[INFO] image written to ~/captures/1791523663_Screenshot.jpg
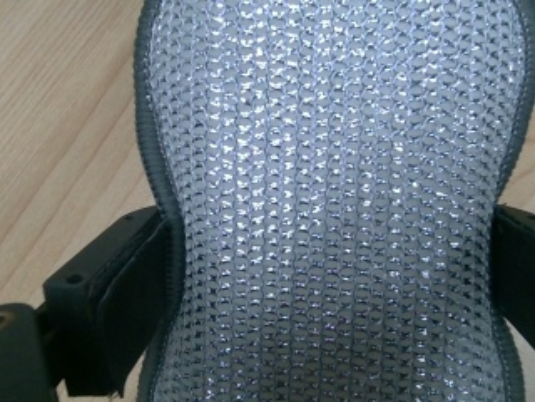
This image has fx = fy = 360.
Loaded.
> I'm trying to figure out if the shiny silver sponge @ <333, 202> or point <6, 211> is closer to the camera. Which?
Closer: the shiny silver sponge @ <333, 202>
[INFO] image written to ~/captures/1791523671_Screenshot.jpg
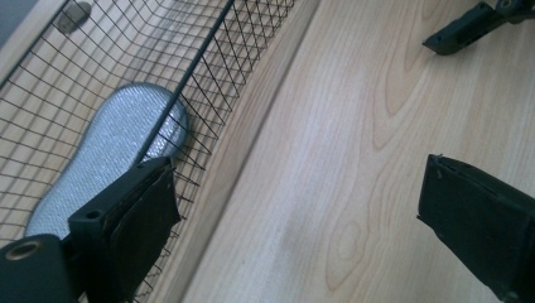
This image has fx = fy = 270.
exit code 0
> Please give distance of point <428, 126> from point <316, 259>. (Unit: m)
Close to 0.119 m.
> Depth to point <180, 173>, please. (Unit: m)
Looks like 0.222 m.
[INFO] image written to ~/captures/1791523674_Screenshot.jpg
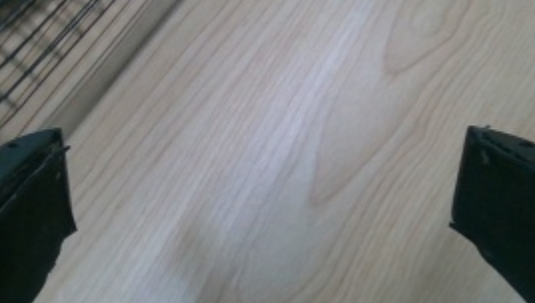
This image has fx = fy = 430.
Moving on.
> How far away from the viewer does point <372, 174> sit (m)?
0.155 m from the camera.
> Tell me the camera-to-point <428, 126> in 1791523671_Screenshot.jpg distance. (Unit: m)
Roughly 0.188 m from the viewpoint.
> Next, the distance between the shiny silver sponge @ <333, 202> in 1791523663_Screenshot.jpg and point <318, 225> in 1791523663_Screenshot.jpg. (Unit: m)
~0.006 m
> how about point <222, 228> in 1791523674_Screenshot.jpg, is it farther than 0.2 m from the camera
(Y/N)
N
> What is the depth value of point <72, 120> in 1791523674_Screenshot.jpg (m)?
I'd say 0.165 m.
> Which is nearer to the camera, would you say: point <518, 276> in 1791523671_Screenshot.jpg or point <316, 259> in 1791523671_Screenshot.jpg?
Point <518, 276> in 1791523671_Screenshot.jpg is in front.
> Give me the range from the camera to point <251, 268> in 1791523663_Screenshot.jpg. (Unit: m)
Close to 0.079 m.
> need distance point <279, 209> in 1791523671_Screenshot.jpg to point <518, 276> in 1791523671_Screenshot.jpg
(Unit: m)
approx 0.143 m
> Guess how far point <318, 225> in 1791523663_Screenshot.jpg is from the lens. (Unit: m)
Looks like 0.077 m.
